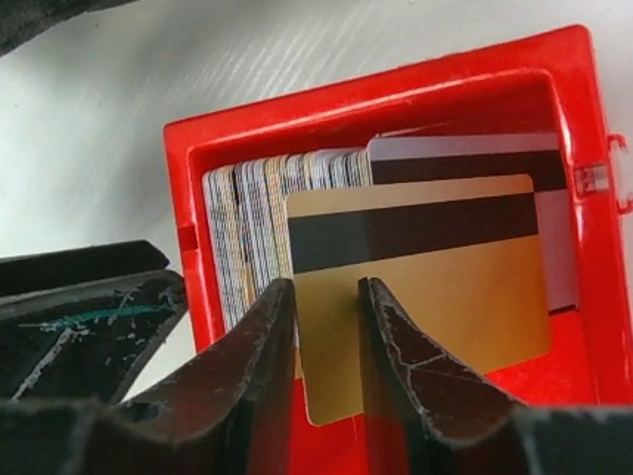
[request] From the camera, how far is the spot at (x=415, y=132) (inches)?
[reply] Approx. 6.9 in.
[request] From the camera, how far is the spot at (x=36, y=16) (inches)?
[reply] Approx. 7.9 in.
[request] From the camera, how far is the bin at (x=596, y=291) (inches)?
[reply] Approx. 6.1 in.
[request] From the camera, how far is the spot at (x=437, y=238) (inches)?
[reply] Approx. 6.1 in.
